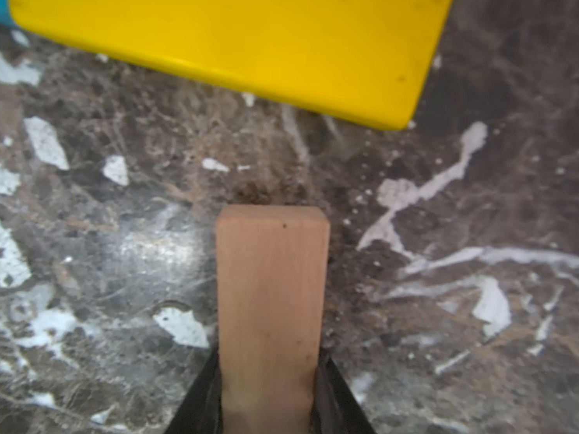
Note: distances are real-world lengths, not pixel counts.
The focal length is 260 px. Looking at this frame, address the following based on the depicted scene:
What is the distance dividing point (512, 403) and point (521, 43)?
0.118 m

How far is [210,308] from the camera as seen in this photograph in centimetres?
8.9

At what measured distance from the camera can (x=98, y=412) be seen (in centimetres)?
9.9

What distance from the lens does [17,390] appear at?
94 mm

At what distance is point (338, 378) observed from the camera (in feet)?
0.259

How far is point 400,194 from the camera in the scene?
0.272ft

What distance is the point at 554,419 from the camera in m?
0.113

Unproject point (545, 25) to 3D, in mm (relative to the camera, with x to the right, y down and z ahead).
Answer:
(66, -46, 73)

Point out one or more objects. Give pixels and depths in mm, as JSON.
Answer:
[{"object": "tan block", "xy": [272, 296], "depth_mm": 71}]

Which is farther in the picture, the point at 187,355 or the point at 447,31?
the point at 187,355

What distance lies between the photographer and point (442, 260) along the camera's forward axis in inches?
3.55

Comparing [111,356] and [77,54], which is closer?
[77,54]

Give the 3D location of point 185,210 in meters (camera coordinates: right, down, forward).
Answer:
(-0.033, -0.002, 0.079)

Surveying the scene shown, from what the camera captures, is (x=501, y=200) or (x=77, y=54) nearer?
(x=77, y=54)

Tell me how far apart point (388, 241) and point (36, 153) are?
4.35 inches

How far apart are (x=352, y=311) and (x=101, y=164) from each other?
92 mm

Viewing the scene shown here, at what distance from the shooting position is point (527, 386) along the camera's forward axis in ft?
0.352

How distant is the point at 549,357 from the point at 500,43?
102 mm
